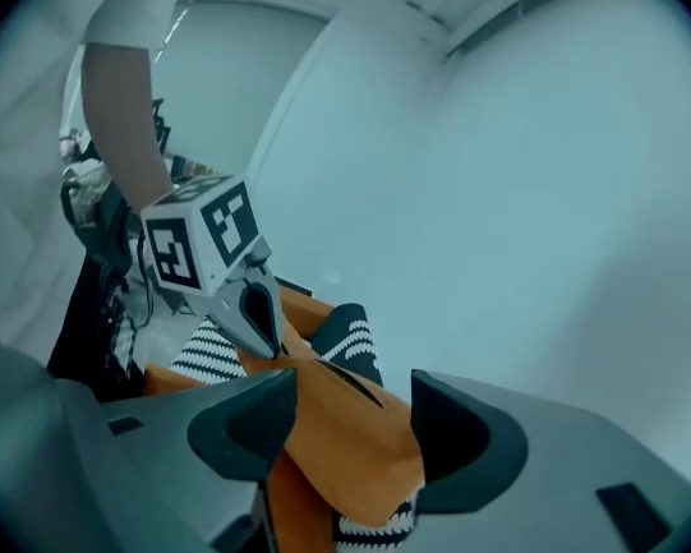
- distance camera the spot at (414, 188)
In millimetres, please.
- Somewhere near 897mm.
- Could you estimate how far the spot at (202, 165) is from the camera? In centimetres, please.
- 159.9cm or so.
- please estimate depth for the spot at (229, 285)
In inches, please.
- It's roughly 6.5in from the lens.
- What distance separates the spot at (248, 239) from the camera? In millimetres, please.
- That's 150mm.
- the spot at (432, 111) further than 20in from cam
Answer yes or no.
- yes
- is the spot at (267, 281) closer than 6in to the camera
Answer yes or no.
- no
